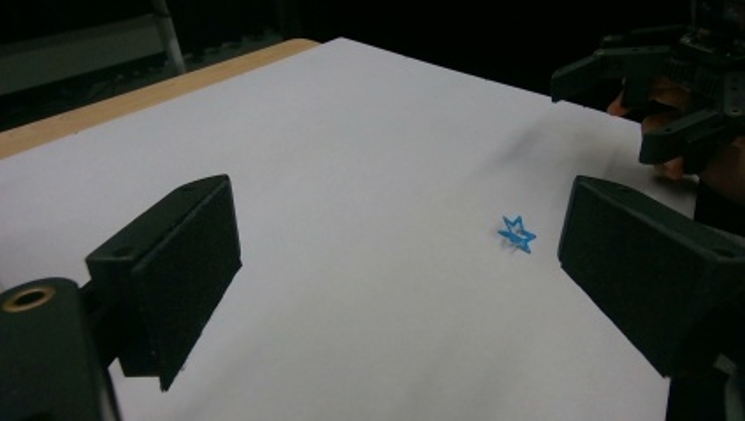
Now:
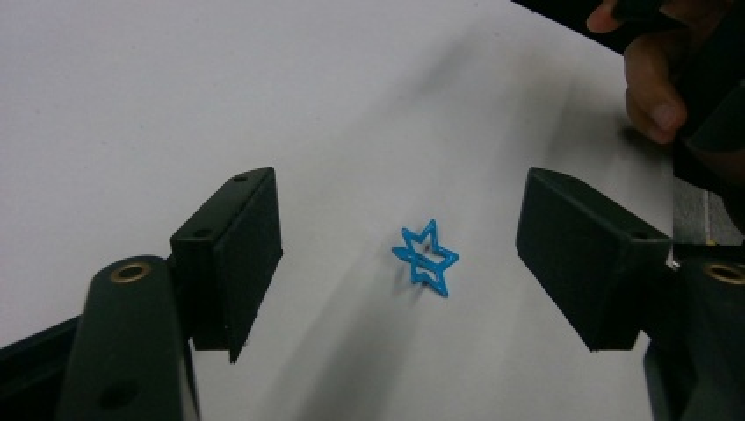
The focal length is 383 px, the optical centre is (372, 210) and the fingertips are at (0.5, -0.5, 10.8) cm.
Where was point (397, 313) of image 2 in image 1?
[501, 260]
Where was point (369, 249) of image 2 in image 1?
[483, 231]
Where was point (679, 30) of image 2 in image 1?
[671, 112]
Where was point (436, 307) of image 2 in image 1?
[525, 258]
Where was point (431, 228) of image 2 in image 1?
[519, 220]
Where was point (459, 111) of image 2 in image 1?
[533, 167]
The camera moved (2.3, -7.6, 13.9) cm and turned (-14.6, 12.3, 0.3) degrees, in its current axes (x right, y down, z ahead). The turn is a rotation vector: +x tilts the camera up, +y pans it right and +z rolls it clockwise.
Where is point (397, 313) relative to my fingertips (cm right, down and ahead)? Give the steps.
Same point in image 1: (501, 260)
Lens distortion: small
With the camera's turn undone = (501, 260) rotated by (14.6, -12.3, -0.3) degrees = (414, 161)
Disparity in y = 161 - 313 = -152 px
Pixels from centre = 161 - 210 = -49 px
Depth = (focal length × move down - pixels from centre × move ahead) / disparity = (383 × (-7.6) - (-49) × 13.9) / (-152) = (-2910.8 - (-681.1)) / (-152) = -2229.7 / (-152) = 14.7 cm
Right of the camera = (x - centre x) × depth / focal length = (397 - 372) × 14.7 / 383 = 1.0 cm
Down from the camera = (y - centre y) × depth / focal length = (313 - 210) × 14.7 / 383 = 4.0 cm
Offset = (right, down, depth) - fingertips = (1.0, 4.0, 14.7) - (0.5, -0.5, 10.8) = (0.5, 4.5, 3.9) cm
Is that point where the fingertips would close? no
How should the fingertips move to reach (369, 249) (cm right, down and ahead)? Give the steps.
Same point in image 1: (483, 231)
Lens distortion: small
With the camera's turn undone = (483, 231) rotated by (14.6, -12.3, -0.3) degrees = (399, 133)
Disparity in y = 133 - 249 = -116 px
Pixels from centre = 133 - 210 = -77 px
Depth = (focal length × move down - pixels from centre × move ahead) / disparity = (383 × (-7.6) - (-77) × 13.9) / (-116) = (-2910.8 - (-1070.3)) / (-116) = -1840.5 / (-116) = 15.9 cm
Right of the camera = (x - centre x) × depth / focal length = (369 - 372) × 15.9 / 383 = -0.1 cm
Down from the camera = (y - centre y) × depth / focal length = (249 - 210) × 15.9 / 383 = 1.6 cm
Offset = (right, down, depth) - fingertips = (-0.1, 1.6, 15.9) - (0.5, -0.5, 10.8) = (-0.6, 2.1, 5.1) cm
Is that point where the fingertips would close? no
